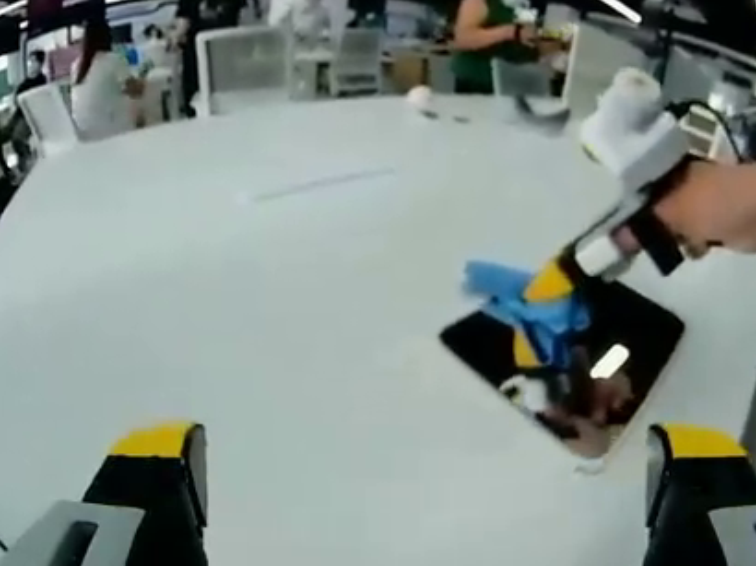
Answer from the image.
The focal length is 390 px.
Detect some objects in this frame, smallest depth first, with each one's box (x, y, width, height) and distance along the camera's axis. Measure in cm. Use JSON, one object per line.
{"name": "black tablet", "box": [441, 282, 243, 175], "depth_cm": 31.8}
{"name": "white chair", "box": [562, 24, 83, 92], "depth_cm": 120.2}
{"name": "white chair", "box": [194, 26, 99, 90], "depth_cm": 146.3}
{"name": "white chair", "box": [492, 57, 59, 43], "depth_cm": 163.9}
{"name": "white desk", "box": [293, 46, 43, 19], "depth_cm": 267.2}
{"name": "white chair", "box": [328, 28, 54, 68], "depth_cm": 287.5}

